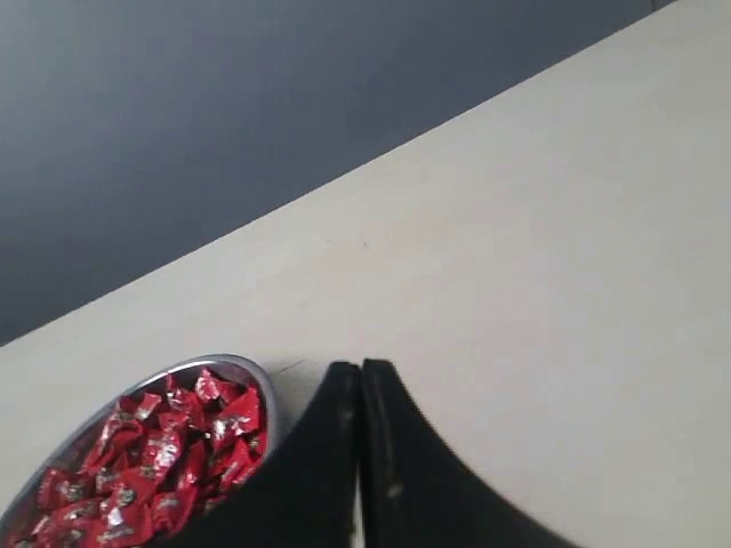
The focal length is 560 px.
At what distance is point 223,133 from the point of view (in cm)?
82.6

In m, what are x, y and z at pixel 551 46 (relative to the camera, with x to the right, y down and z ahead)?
(0.269, -0.293, 0.816)

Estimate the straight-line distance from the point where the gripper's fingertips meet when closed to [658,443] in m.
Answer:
0.210

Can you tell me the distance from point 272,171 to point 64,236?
13.86 inches

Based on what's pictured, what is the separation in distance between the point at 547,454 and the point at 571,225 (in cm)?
18.6

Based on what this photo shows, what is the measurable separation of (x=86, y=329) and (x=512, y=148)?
1.761 feet

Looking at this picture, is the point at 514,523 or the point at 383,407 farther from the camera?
the point at 383,407

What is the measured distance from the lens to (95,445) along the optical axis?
1.449 ft

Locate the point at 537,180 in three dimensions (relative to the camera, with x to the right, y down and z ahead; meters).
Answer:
(0.147, -0.058, 0.478)

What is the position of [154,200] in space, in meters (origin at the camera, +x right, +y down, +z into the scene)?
(-0.322, -0.076, 0.873)

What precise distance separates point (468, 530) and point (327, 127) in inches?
31.85

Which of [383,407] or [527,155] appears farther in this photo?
[527,155]

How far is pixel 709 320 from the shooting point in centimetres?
30.4

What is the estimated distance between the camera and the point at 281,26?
755 millimetres

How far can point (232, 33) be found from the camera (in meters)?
0.753

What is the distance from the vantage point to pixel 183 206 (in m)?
0.882

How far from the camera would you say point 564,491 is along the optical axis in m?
0.270

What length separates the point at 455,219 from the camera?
49.3 centimetres

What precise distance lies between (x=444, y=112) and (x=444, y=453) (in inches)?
31.99

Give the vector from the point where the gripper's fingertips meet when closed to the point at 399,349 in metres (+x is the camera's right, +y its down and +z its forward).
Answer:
(0.026, 0.039, 0.279)

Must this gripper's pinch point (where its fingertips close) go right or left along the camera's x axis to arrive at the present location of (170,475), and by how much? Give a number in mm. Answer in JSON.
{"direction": "left", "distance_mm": 129}

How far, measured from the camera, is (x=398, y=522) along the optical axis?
0.063 metres

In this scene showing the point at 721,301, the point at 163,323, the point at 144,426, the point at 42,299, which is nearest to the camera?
the point at 721,301

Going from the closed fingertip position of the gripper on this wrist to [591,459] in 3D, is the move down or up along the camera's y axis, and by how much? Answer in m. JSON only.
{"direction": "down", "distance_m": 0.070}

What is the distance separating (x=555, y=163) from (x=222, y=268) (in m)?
0.373

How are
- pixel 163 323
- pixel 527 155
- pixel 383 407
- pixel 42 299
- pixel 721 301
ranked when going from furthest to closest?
pixel 42 299, pixel 163 323, pixel 527 155, pixel 721 301, pixel 383 407

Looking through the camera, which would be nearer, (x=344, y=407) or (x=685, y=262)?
(x=344, y=407)
